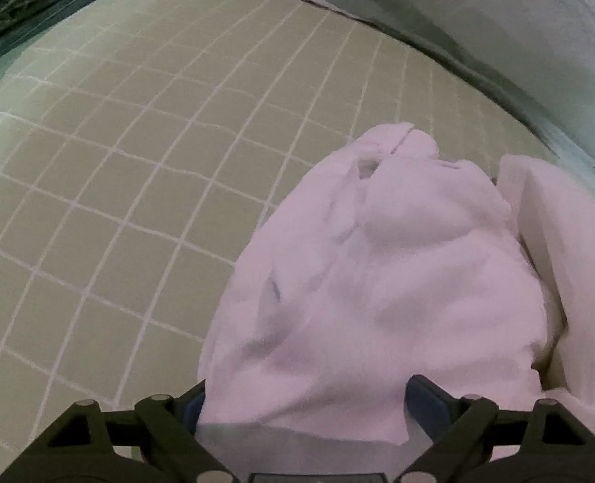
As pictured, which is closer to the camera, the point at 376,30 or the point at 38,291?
the point at 38,291

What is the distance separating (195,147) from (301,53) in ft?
0.55

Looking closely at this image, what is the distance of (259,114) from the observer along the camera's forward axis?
0.24 m

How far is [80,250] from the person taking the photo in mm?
161

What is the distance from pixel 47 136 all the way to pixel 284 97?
181 millimetres

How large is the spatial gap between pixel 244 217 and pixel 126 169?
8.1 centimetres

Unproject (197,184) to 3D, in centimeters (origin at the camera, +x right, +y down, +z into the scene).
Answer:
(-6.0, -3.5, 20.1)

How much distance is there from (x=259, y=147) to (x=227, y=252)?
0.270ft

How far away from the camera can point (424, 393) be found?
107 mm

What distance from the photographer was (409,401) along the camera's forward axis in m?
0.12

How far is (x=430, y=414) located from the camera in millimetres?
100

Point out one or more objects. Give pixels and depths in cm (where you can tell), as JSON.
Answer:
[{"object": "crumpled pale pink garment", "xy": [386, 286]}, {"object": "pale green sheet", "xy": [142, 158], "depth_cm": 19.9}]

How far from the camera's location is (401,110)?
0.30 m

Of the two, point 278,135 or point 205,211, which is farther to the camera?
point 278,135

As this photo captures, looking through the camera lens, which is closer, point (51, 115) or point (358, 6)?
point (51, 115)

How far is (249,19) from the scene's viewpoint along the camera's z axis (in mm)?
317

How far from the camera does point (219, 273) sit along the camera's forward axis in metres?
0.18

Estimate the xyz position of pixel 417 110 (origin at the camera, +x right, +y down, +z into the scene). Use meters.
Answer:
(0.116, -0.135, 0.314)
